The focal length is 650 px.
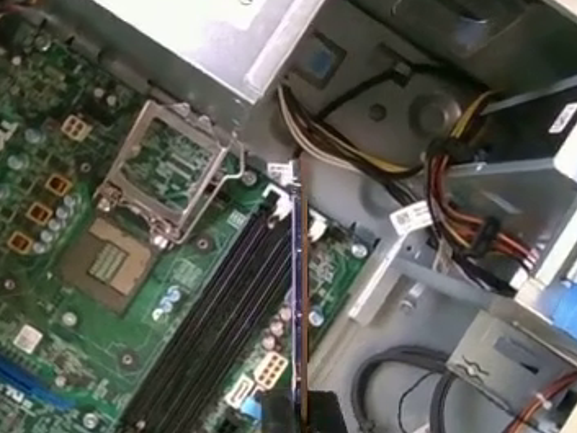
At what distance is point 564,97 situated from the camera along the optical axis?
24.1cm

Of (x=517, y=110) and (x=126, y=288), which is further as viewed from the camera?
(x=126, y=288)

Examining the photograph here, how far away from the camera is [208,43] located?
20.6 centimetres

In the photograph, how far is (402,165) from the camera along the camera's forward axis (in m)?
0.362

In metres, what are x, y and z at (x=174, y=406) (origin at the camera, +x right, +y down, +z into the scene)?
(-0.062, 0.102, 0.347)

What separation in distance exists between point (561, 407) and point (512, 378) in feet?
0.108

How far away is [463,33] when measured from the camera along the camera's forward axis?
0.216 meters

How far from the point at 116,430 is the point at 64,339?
57mm

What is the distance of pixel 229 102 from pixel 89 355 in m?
0.186

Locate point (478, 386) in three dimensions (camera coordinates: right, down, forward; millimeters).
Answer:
(92, 83, 318)

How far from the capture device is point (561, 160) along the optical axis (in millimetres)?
218

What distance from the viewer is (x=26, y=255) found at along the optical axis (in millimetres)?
342

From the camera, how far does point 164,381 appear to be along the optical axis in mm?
346

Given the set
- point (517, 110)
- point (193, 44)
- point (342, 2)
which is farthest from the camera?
point (342, 2)

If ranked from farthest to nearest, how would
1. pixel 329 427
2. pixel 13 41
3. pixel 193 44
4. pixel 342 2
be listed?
pixel 342 2, pixel 13 41, pixel 193 44, pixel 329 427

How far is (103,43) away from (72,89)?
0.111 feet

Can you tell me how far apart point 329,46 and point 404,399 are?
207mm

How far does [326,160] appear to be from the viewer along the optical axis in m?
0.358

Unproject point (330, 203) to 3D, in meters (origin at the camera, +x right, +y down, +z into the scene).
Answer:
(0.024, -0.007, 0.366)

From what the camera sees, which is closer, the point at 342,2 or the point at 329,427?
the point at 329,427

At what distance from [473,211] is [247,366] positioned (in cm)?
14.7

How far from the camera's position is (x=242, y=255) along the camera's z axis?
0.347m

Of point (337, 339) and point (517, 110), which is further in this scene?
point (337, 339)
